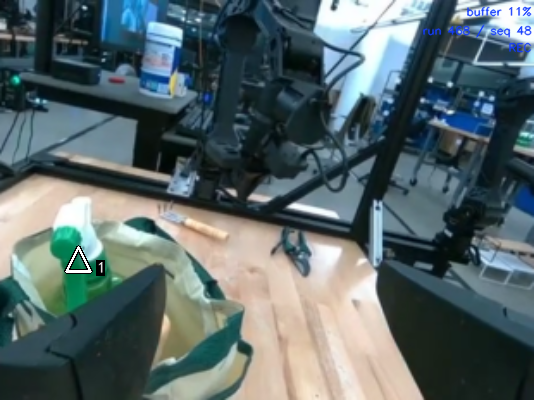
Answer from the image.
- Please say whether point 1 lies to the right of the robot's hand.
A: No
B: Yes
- A: No
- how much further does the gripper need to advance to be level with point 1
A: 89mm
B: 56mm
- A: 89mm
